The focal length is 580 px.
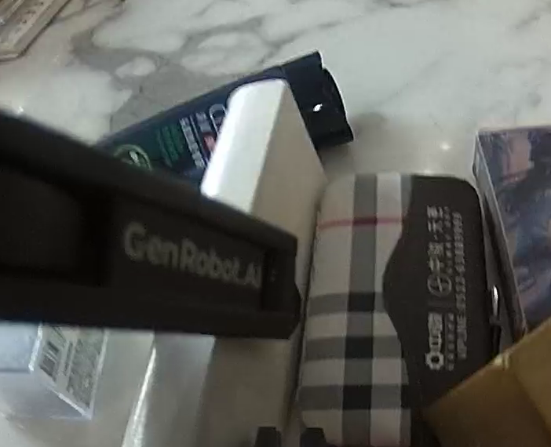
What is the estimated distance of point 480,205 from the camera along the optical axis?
0.221 m

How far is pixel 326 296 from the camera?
0.198 meters

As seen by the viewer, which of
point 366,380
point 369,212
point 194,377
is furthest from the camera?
point 369,212

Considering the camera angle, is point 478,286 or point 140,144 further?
point 140,144

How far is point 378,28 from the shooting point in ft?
1.012

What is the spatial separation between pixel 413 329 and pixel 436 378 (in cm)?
1.8

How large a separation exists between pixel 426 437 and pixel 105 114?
0.808ft

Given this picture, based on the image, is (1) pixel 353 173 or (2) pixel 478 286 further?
(1) pixel 353 173

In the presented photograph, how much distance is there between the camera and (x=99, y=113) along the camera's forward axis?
12.65 inches

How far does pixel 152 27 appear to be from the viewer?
0.366 meters

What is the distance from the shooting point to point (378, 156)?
251 millimetres

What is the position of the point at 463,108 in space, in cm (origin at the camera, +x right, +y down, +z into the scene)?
(8.6, -5.5, 25.8)

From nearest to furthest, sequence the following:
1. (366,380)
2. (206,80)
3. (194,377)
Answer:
(194,377), (366,380), (206,80)

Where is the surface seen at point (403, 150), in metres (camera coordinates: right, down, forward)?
(0.055, -0.033, 0.250)

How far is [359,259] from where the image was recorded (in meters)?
0.202

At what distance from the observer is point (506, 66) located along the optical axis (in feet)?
0.886

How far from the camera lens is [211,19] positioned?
353mm

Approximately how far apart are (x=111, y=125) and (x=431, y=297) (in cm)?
20.5

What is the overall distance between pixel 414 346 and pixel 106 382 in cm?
11.9

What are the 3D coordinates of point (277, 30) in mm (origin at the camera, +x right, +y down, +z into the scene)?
(1, -113, 327)

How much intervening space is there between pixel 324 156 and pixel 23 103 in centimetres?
21.5

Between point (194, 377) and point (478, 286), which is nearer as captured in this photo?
point (194, 377)

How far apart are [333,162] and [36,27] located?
11.41 inches
